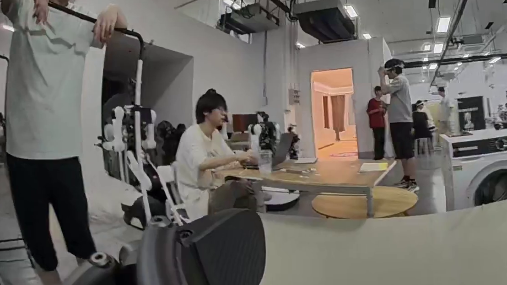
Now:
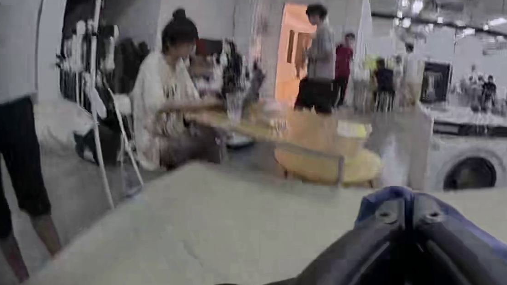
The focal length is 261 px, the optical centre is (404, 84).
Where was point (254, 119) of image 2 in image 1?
[284, 170]
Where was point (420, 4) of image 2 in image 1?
[441, 45]
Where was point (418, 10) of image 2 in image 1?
[440, 51]
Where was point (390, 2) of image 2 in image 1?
[413, 50]
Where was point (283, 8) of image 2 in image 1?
[311, 76]
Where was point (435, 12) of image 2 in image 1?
[458, 49]
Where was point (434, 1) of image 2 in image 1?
[453, 38]
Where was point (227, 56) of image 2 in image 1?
[261, 125]
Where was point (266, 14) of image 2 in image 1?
[295, 84]
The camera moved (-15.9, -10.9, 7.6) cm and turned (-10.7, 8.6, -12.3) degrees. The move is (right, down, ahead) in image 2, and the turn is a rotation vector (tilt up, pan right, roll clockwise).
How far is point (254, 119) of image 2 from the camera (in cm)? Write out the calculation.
Match in image 1: (284, 170)
Lens distortion: too large to triangulate
Depth by eye ≈ 122.2 cm
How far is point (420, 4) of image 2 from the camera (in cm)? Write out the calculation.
Match in image 1: (441, 45)
Lens distortion: small
Corrected for the turn = (441, 45) rotated by (10.7, -8.6, 12.3) degrees = (416, -1)
Parallax in y = -1 - 4 = -5 px, too small to triangulate
Depth by eye ≈ 837.9 cm
